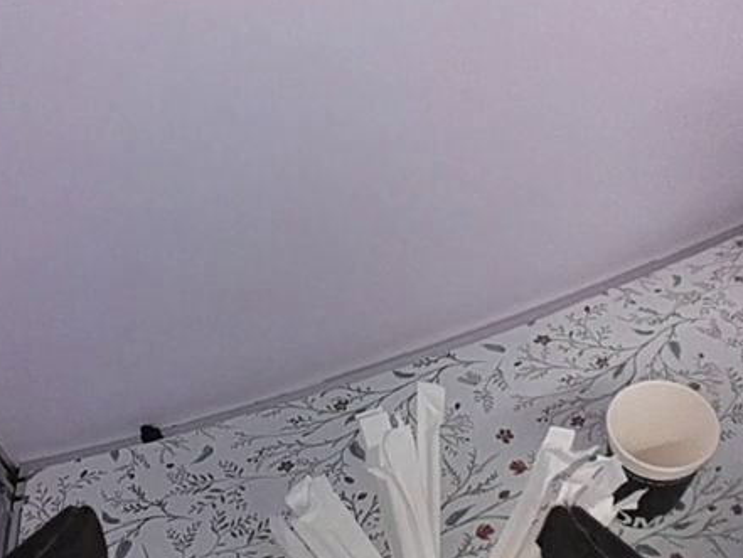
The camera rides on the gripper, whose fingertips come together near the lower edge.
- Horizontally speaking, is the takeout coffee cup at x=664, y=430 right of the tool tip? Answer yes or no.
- yes
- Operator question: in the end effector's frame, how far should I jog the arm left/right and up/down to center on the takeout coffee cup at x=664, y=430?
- It's 27.2 centimeters right and 20.5 centimeters down.
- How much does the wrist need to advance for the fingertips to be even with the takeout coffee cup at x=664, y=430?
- That'd be 22.6 centimeters.
